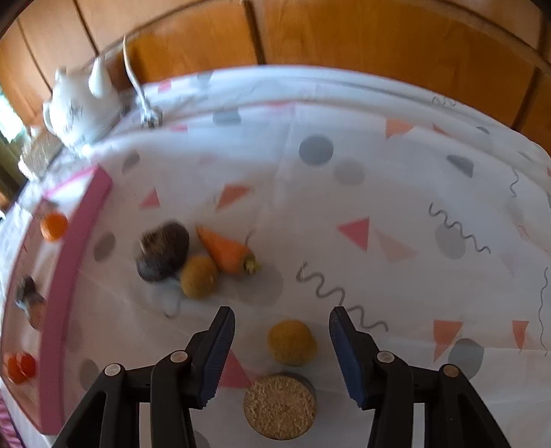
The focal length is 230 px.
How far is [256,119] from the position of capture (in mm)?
209

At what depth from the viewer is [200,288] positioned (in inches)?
5.17

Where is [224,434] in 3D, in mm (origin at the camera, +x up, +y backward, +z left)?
(-122, -93, 31)

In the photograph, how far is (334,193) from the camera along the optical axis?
0.177 metres

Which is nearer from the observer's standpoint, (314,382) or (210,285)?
(314,382)

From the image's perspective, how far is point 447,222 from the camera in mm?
150

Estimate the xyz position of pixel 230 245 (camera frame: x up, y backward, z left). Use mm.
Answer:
(-13, -144, 28)

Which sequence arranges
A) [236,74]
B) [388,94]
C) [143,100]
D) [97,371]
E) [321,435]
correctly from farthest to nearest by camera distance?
[236,74] → [143,100] → [388,94] → [97,371] → [321,435]

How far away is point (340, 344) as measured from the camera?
8.6cm

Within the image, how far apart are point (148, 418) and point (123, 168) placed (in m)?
0.265

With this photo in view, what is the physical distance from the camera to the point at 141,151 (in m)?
0.242

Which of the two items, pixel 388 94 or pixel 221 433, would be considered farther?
pixel 388 94

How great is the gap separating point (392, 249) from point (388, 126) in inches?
4.15

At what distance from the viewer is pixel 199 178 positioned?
8.12 inches

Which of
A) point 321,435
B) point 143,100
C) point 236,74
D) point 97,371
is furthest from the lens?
point 236,74

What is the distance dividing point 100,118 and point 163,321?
40.2 cm

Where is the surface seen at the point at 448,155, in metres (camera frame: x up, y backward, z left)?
(0.067, -0.160, -0.152)

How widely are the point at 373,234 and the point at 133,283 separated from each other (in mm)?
185

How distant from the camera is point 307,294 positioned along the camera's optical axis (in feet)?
0.454

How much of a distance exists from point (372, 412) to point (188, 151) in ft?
0.882

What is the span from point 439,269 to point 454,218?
0.052 metres

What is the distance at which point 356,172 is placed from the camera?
0.184 m

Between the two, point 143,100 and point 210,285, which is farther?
point 143,100
